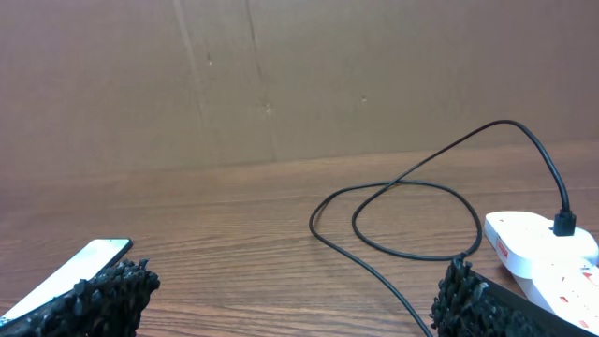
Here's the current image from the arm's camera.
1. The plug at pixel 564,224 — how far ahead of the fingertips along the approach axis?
About 15.4 cm.
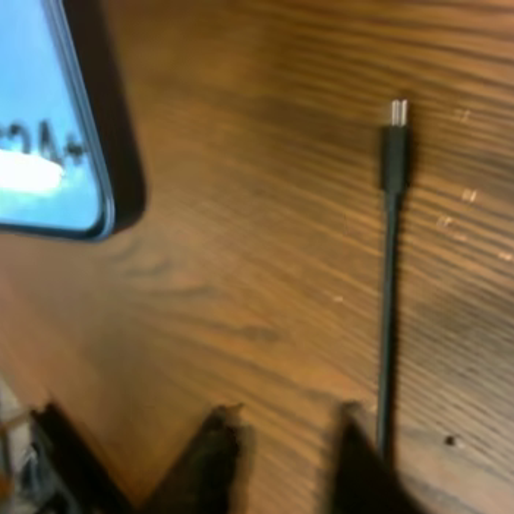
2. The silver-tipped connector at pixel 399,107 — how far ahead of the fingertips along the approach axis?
About 8.1 cm.
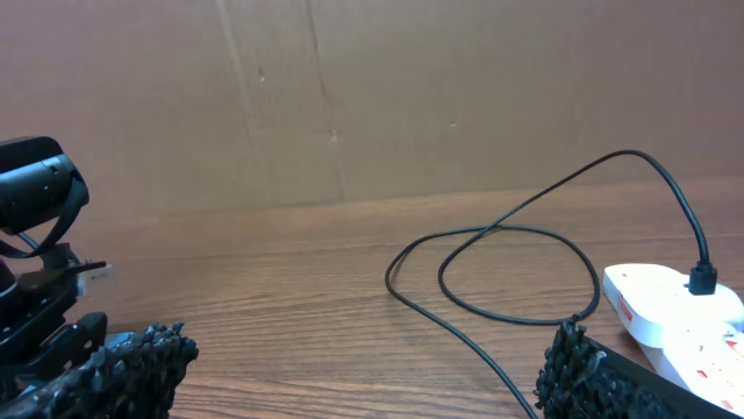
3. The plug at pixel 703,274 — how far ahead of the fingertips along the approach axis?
About 15.5 cm.
